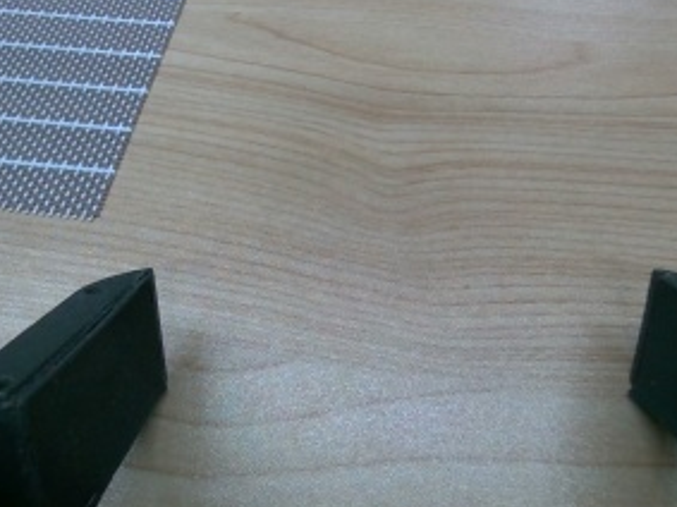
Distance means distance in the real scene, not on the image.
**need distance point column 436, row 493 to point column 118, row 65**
12.8 cm

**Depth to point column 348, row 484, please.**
9.0 cm

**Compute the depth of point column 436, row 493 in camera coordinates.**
8.9 cm

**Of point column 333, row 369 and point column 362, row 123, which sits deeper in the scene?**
Point column 362, row 123

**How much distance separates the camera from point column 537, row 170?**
12.0 cm

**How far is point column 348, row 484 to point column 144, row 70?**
11.3 cm

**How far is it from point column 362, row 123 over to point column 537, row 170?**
4.3 cm

